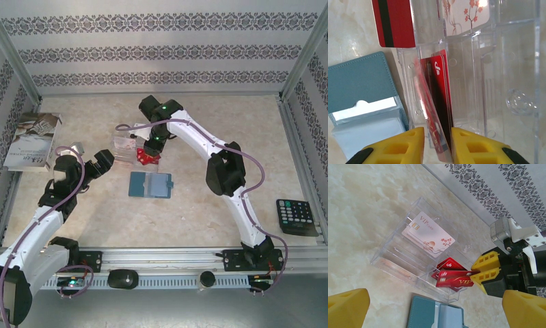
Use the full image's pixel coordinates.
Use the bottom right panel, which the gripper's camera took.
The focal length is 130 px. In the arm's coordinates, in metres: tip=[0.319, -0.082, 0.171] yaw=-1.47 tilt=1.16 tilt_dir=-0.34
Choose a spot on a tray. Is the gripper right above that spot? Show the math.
Tray: at (386, 257)
Where the gripper would land: (358, 309)
Gap right in the image ~ 0.023 m
Gap up in the image ~ 0.091 m
Image right, in the arm's axes = (cos(yaw), sin(yaw)) = (cos(-1.47), sin(-1.47)) = (0.101, -0.995)
Image up, in the arm's axes = (-sin(yaw), cos(yaw)) = (0.995, 0.101)
Move = gap right * image right + gap up * image up = 0.023 * (0.101, -0.995) + 0.091 * (0.995, 0.101) = (0.093, -0.014) m
Target = tip + move = (0.319, -0.082) + (0.093, -0.014) = (0.412, -0.096) m
Distance to move = sqrt(0.093**2 + (-0.014)**2) = 0.094 m
Lined up (within 0.02 m)? 0.094 >= 0.02, so no
